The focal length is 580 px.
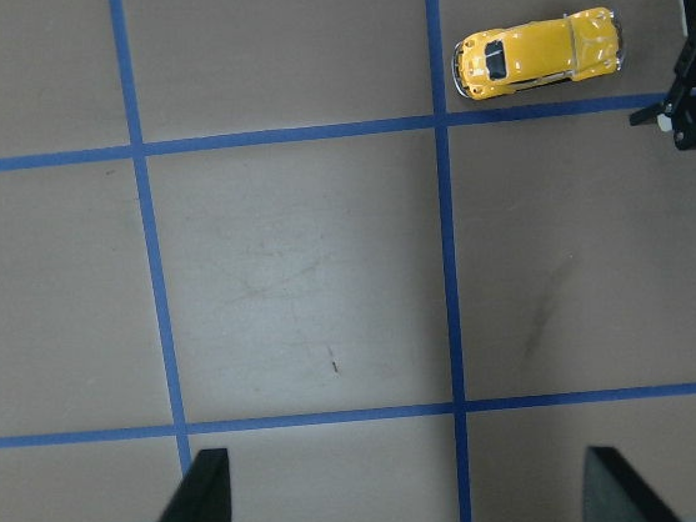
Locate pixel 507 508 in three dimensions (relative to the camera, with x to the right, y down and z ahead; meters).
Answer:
(0.142, 0.220, 0.514)

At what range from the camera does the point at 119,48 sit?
45.2 centimetres

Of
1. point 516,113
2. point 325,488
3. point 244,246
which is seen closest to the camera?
point 516,113

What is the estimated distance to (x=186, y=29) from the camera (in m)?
0.446

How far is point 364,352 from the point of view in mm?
491

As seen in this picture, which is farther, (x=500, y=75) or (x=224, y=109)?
(x=224, y=109)

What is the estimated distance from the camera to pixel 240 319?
1.610 ft

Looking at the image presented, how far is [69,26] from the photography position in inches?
17.74

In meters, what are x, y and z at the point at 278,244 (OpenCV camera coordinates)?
(-0.057, -0.014, 0.476)

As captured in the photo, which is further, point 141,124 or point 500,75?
point 141,124

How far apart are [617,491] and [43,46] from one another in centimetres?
49.4

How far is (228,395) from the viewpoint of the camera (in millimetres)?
505

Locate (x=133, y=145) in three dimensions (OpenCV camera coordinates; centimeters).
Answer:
(-17.2, -9.3, 46.6)

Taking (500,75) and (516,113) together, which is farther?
(516,113)

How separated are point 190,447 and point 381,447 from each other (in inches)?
6.61

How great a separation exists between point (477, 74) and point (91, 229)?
1.083ft

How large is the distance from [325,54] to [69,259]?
0.883ft

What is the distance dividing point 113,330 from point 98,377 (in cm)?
4.6

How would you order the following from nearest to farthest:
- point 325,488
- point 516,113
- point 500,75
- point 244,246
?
point 500,75 < point 516,113 < point 244,246 < point 325,488

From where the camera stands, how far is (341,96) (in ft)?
1.477

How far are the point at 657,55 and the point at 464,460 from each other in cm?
36.7

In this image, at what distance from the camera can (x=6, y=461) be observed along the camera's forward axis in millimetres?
527

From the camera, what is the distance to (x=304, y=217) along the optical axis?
47.1cm
